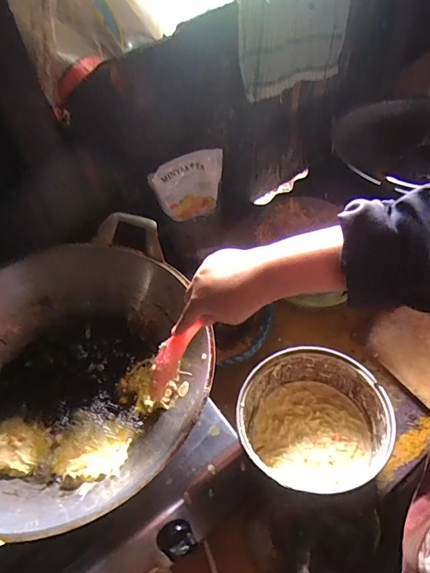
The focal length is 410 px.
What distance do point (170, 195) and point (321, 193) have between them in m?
0.586

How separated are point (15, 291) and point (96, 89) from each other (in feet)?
0.988

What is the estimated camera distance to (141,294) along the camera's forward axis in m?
0.632

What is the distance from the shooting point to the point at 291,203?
816 mm

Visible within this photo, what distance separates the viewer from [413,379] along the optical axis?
68.3 centimetres

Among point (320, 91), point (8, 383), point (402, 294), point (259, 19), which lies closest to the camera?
point (402, 294)

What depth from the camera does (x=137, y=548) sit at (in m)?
0.529

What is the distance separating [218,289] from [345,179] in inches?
34.24

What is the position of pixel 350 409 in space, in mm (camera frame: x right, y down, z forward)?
(217, 197, 654)

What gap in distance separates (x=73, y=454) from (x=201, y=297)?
0.905 ft

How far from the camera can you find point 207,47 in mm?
664

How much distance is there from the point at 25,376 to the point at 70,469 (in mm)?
193

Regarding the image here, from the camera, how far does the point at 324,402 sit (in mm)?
668

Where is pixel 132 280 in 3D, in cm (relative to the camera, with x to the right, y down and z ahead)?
(-13.1, -0.9, 64.9)

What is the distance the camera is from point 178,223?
75.9cm

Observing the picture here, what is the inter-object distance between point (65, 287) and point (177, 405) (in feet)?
0.883

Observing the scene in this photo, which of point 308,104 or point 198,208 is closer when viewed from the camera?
point 198,208

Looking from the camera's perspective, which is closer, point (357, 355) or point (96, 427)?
point (96, 427)

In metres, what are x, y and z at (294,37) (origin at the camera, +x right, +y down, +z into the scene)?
(0.148, -0.466, 0.763)

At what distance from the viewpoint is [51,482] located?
0.496m

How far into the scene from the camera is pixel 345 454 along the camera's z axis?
0.610 m

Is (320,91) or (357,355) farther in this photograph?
(320,91)

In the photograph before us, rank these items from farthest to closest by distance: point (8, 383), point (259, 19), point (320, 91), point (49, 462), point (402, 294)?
1. point (320, 91)
2. point (259, 19)
3. point (8, 383)
4. point (49, 462)
5. point (402, 294)
